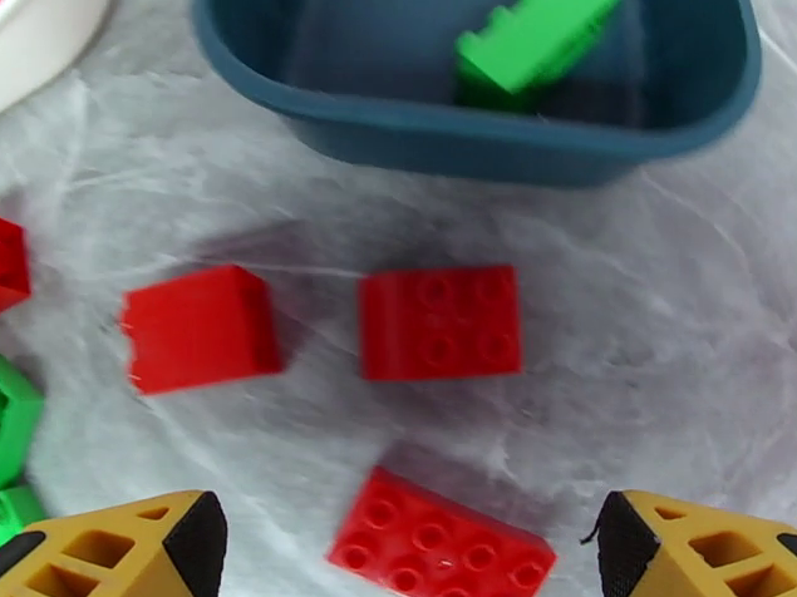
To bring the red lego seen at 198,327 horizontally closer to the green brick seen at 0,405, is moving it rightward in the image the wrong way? yes
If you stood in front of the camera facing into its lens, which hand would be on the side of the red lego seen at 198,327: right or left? right
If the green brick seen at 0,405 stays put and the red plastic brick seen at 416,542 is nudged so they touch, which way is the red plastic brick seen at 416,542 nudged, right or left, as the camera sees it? left
